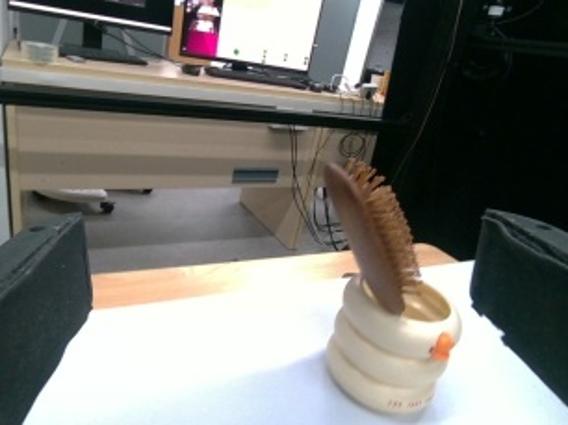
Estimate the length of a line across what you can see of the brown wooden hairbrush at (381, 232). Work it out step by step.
Real size ≈ 4.4 cm
Edges: (350, 244), (406, 223)
Size in the image = √((406 - 350)² + (244 - 223)²) = 60 px
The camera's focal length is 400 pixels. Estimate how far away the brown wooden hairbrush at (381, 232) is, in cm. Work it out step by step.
Distance from the camera = focal length · real size / size in the image = 400 · 4.4 / 60 = 29.3 cm
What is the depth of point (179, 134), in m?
1.49
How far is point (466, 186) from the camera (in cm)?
156.0
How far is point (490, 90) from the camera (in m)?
1.43
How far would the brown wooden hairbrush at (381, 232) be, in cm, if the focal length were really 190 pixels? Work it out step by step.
Distance from the camera = focal length · real size / size in the image = 190 · 4.4 / 60 = 13.9 cm
